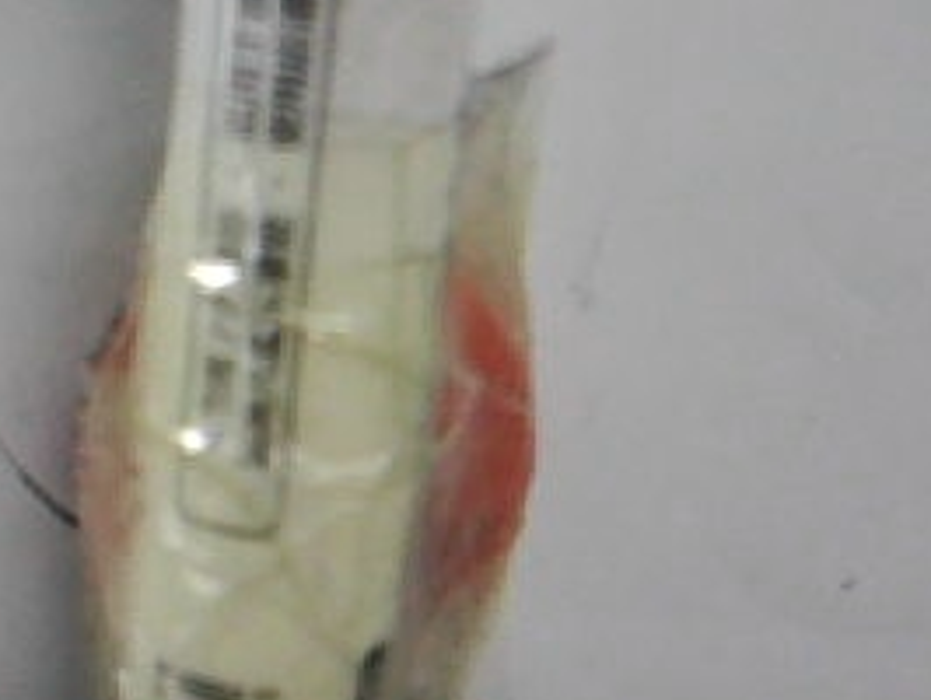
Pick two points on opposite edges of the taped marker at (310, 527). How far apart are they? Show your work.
True size ~ 2.9 cm
Edge pixels: (77, 522), (518, 533)
Size in pixels = sqrt((518 - 77)**2 + (533 - 522)**2) = 441 px
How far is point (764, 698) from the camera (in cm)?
12.7
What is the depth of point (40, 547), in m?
0.12
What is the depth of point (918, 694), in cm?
12.8
